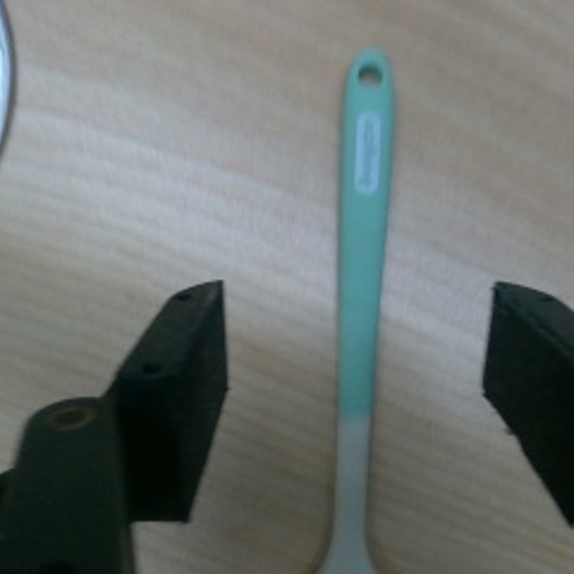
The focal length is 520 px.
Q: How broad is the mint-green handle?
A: I'd estimate 0.013 metres.
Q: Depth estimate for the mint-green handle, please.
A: 0.156 metres, roughly.
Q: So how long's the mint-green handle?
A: Roughly 0.109 metres at its longest.
